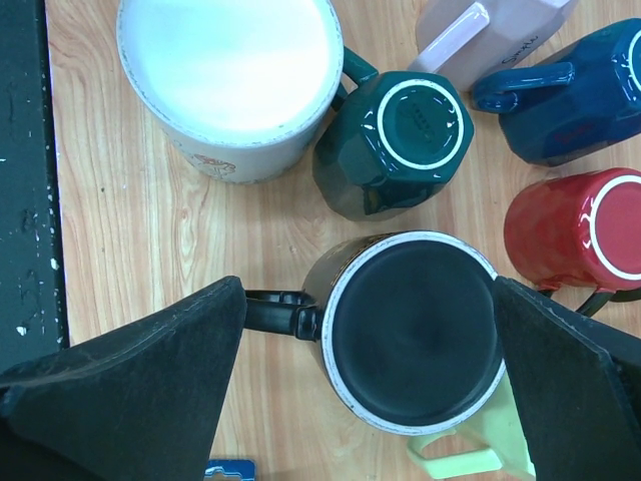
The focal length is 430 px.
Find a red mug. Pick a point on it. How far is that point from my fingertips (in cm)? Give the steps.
Where the fingertips would meet: at (355, 290), depth ≈ 14.9 cm
Red mug: at (590, 220), depth ≈ 27.4 cm
Ahead = object depth - fingertip depth = 27.4 - 14.9 = 12.5 cm
Right of the fingertips ≈ 14.5 cm
Down from the fingertips ≈ -2.9 cm
Total distance = √(ahead² + right² + down²) = √(12.5² + 14.5² + (-2.9)²) = 19.4 cm
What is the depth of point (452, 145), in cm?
22.1
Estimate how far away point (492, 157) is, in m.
0.35
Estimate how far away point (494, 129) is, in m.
0.35
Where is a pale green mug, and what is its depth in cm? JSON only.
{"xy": [493, 430], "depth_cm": 25.0}
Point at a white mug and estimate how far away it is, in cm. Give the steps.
Location: (230, 62)
Opposite edges: (136, 91), (335, 91)
Apparent size = 335 - 136 = 199 px
Actual size ≈ 8.7 cm
Depth = focal length × actual size / apparent size = 430 × 8.7 / 199 = 18.8 cm
